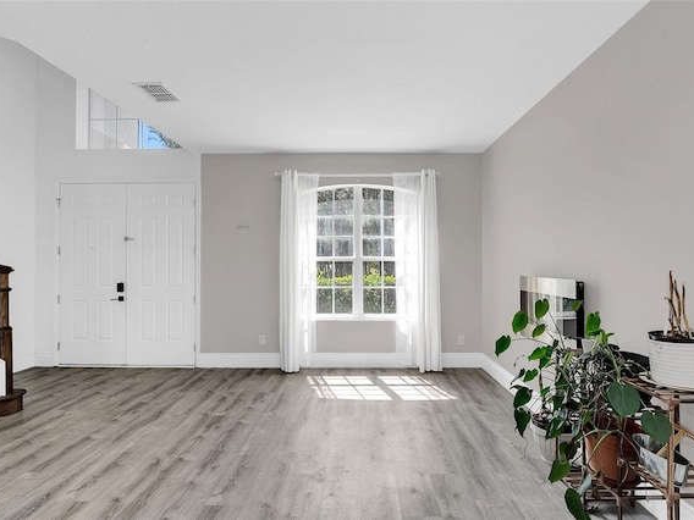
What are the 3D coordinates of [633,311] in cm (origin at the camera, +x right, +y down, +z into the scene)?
(162, 29, 245)

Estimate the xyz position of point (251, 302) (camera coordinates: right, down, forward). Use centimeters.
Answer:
(-121, 53, 557)

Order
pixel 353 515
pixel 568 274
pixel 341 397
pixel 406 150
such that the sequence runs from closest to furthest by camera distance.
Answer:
pixel 353 515, pixel 568 274, pixel 341 397, pixel 406 150

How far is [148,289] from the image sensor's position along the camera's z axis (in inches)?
223

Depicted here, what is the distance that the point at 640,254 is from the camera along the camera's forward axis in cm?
239

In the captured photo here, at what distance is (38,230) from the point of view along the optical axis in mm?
5767

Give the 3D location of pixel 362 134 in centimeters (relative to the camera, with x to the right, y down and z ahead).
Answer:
(17, -134, 471)

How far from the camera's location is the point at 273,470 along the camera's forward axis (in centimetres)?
279

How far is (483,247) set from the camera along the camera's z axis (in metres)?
5.44

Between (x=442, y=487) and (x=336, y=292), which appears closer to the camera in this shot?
(x=442, y=487)

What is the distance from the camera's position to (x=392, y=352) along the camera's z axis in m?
5.54

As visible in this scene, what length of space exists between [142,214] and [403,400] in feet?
13.1

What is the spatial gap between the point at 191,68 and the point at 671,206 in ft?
10.1

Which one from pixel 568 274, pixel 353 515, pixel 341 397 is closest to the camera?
pixel 353 515

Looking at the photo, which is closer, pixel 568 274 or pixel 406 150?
pixel 568 274

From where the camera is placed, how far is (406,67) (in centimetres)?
308

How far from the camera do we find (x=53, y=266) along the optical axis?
574 cm

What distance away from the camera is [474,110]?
13.0ft

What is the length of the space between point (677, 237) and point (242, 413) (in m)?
3.43

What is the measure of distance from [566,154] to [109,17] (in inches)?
123

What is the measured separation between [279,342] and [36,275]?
327cm

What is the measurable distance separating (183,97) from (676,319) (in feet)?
12.1
